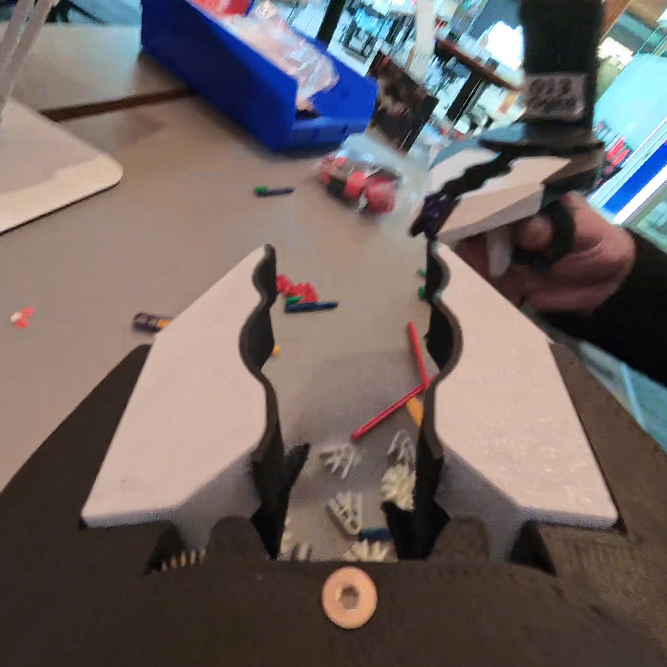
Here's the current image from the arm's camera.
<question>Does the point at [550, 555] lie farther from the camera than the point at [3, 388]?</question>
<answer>No.</answer>
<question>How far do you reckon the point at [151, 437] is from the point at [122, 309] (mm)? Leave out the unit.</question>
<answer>259</answer>
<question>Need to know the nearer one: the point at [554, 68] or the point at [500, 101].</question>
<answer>point at [554, 68]</answer>
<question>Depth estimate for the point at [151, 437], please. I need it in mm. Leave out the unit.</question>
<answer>76</answer>
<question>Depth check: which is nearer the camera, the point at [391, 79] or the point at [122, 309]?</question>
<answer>point at [122, 309]</answer>
